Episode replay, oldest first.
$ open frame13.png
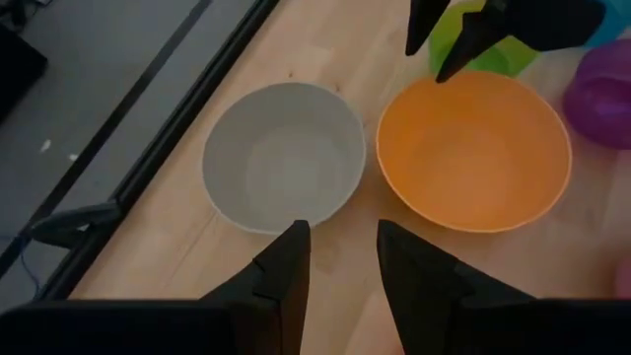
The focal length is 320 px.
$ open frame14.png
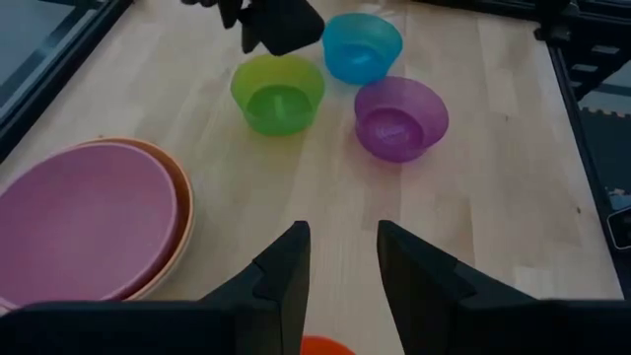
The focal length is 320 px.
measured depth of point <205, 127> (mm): 421
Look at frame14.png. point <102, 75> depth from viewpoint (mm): 455
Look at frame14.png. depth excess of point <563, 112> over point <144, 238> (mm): 198
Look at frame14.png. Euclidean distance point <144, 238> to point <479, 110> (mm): 462
